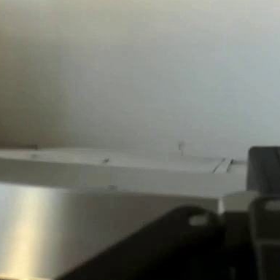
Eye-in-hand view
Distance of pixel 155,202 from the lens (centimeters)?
Roughly 26.6 centimeters from the viewpoint.

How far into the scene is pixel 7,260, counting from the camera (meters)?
0.282 meters.

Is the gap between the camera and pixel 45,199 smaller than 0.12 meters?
no

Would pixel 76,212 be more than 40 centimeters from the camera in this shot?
no

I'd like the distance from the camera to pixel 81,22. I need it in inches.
I'd say 30.7 inches.

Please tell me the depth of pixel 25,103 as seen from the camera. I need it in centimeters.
It's 78.9 centimeters away.

